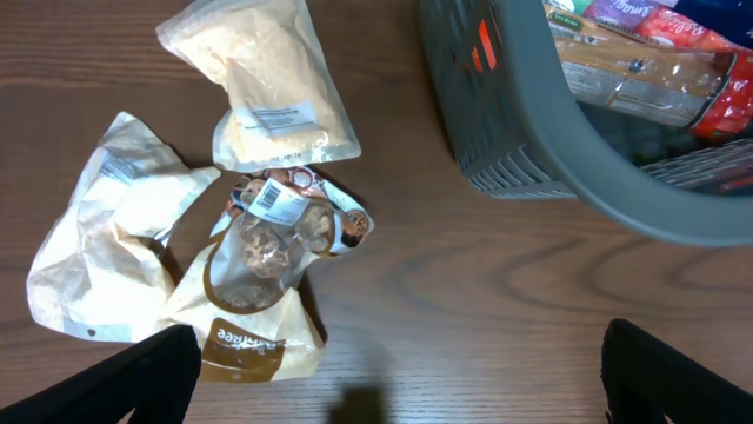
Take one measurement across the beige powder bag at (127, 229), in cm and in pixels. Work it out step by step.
True size ≈ 20.2 cm
Edge pixels: (74, 335), (169, 147)
Apparent size = √((169 − 74)² + (335 − 147)²) = 211 px
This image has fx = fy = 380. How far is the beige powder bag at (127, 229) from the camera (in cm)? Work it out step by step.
Depth = focal length × true size ÷ apparent size = 380 × 20.2 ÷ 211 = 36.4 cm
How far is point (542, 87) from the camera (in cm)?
12.8
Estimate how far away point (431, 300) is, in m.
0.40
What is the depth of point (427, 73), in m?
0.41
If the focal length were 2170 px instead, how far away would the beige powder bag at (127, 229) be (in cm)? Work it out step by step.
Depth = focal length × true size ÷ apparent size = 2170 × 20.2 ÷ 211 = 207.7 cm
